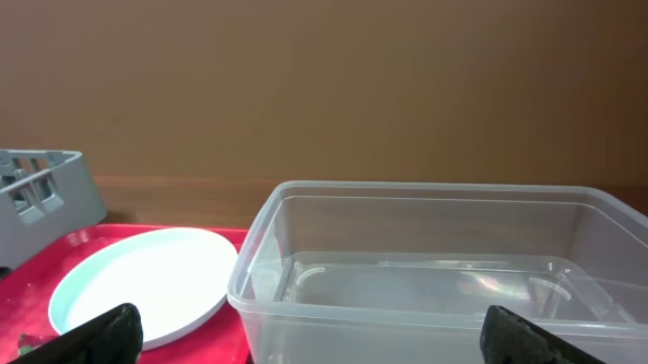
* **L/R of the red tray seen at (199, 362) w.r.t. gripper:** left
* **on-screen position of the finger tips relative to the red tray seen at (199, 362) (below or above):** above
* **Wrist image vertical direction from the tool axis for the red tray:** down
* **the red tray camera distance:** 29.9 cm
